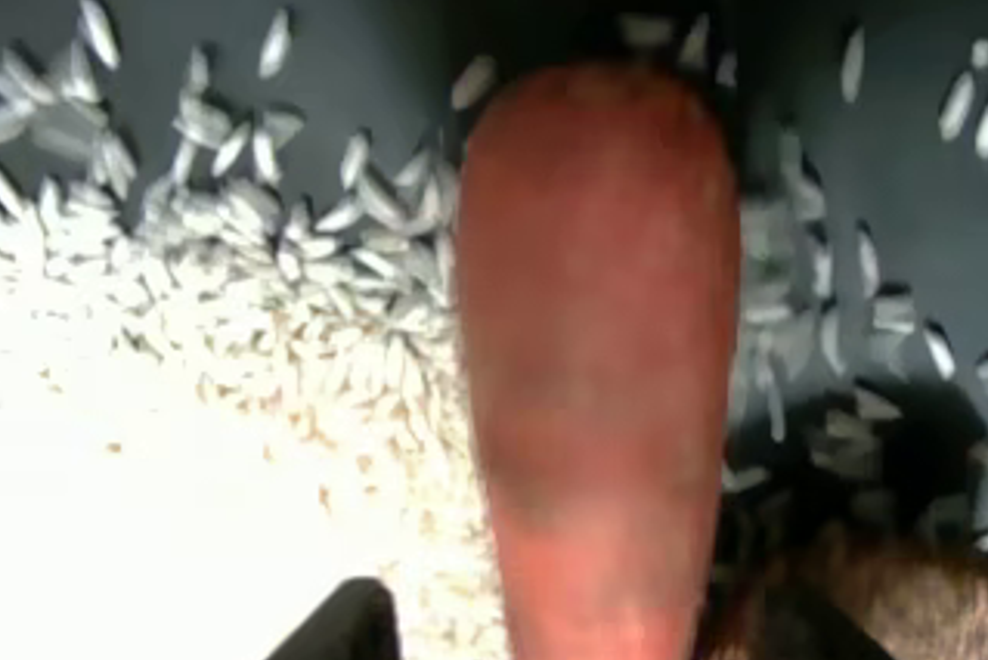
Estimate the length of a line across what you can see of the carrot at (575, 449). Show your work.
Physical size ≈ 2.5 cm
Opposite edges: (478, 449), (720, 449)
Apparent size = 720 − 478 = 242 px
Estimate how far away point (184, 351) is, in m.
0.129
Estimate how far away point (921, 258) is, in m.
0.116
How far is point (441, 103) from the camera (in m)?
0.112
